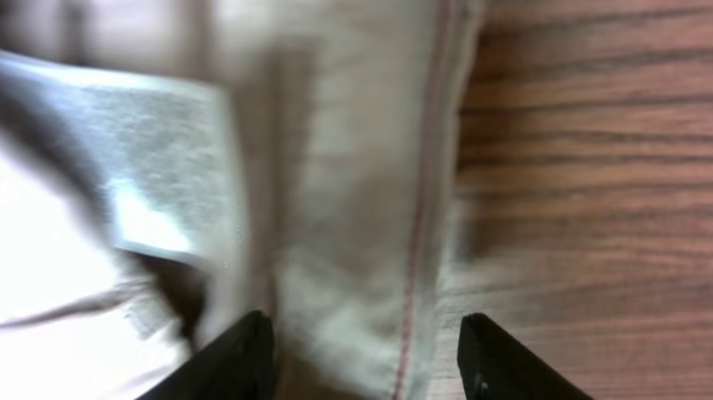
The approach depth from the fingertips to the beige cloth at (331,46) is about 2.3 centimetres.
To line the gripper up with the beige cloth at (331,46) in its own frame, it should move 0.7 centimetres to the left and 6.3 centimetres up.
